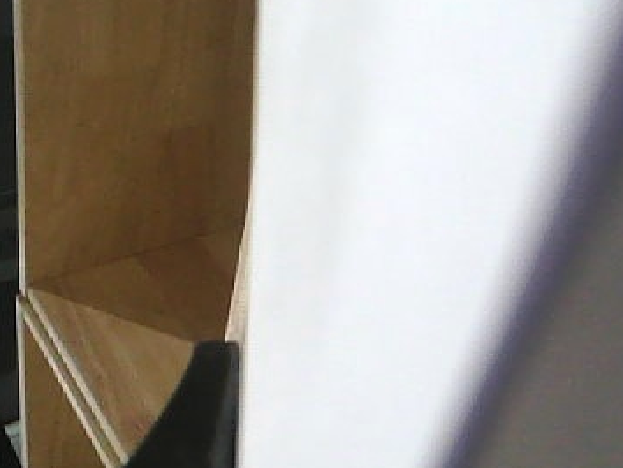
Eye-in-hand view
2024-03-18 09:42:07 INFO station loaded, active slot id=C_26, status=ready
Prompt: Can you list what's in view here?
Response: There are wooden panels forming a compartment, a big white surface, a dark object at the bottom, and a blurry grey area with a purplish edge.

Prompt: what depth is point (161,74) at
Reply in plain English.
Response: The range from the camera to point (161,74) is 26.0 inches.

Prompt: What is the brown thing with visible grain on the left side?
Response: A wooden shelf or box

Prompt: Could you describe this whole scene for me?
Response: This is a close-up, partly blurred view with wooden panels forming an open compartment on the left. A bright white surface fills much of the middle and right, with a blurry purplish edge and a grey area beyond it. A dark shape pokes in at the bottom.

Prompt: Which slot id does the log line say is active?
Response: C_26

